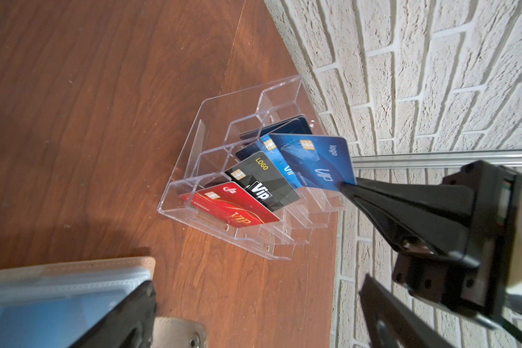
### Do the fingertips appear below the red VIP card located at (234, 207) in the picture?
Yes.

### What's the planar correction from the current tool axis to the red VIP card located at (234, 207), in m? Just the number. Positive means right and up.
[-0.023, -0.027]

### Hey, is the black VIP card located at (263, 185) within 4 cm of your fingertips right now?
No.

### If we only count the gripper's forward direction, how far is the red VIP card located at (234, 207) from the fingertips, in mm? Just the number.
90

